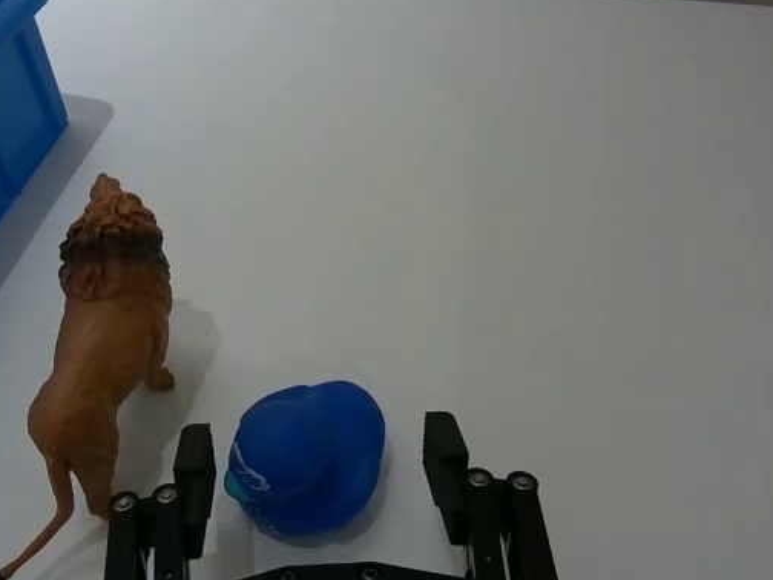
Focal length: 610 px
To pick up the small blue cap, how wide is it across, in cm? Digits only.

4.7

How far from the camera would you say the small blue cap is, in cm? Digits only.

17.4

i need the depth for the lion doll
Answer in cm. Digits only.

17.5

